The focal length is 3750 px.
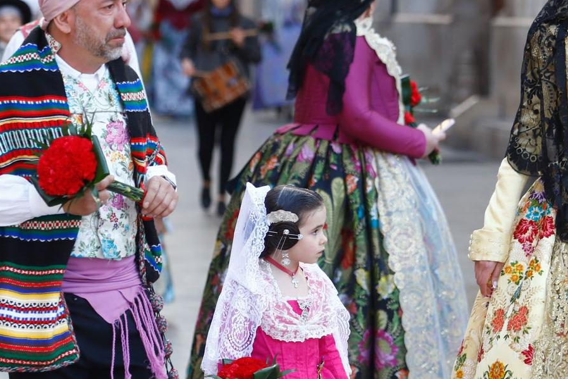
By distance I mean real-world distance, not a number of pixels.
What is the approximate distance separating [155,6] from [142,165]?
98.8 ft

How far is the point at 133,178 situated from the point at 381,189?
4.54 meters

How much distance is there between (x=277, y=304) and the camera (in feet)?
33.2

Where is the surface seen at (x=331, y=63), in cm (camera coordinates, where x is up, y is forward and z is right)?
(47, 1394, 17)

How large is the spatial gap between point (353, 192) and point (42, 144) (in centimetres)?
483

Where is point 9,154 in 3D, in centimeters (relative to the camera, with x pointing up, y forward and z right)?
(9, 925, -68)

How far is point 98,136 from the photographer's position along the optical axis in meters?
9.45

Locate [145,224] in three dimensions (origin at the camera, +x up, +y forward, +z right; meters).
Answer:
(-0.09, 9.63, -0.35)

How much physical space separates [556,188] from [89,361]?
1875 mm

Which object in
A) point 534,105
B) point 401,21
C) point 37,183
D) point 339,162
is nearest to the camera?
point 37,183

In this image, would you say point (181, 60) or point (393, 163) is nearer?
point (393, 163)

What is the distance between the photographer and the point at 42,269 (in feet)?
29.9

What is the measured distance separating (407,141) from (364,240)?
0.41 meters

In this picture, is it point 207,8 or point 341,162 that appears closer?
point 341,162

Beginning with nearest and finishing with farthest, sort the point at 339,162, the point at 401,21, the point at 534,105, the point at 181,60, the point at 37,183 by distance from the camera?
1. the point at 37,183
2. the point at 534,105
3. the point at 339,162
4. the point at 181,60
5. the point at 401,21

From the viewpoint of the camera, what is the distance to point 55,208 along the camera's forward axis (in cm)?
904

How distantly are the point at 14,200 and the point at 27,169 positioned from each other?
26 centimetres

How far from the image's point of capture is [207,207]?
98.6 feet

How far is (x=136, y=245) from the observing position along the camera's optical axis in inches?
377

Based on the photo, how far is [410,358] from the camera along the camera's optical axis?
14.0 metres

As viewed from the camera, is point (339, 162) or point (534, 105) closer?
point (534, 105)

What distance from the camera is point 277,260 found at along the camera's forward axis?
10.3 metres

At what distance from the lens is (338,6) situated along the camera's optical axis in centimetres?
1412
